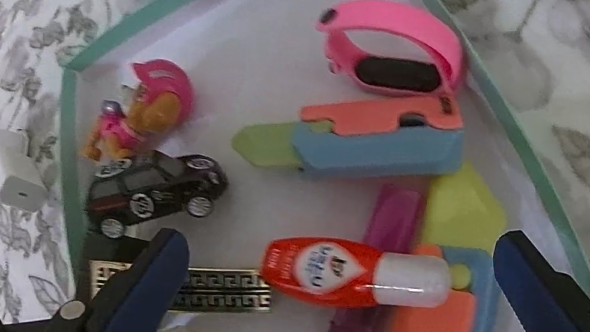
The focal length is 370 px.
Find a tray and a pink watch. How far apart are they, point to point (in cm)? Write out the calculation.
Tray: at (239, 26), depth ≈ 21.9 cm
Pink watch: at (376, 72), depth ≈ 17.6 cm
Difference across the image ≈ 8.7 cm
Depth difference = 21.9 - 17.6 = 4.3 cm
Straight-line distance = √(difference across the image² + depth difference²) = √(8.7² + 4.3²) = 9.7 cm
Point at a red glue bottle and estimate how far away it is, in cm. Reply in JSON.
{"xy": [319, 271], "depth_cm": 13.0}
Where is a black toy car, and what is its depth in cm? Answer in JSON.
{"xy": [129, 192], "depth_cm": 14.4}
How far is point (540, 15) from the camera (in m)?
0.184
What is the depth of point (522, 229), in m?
0.146
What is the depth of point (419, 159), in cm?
13.8
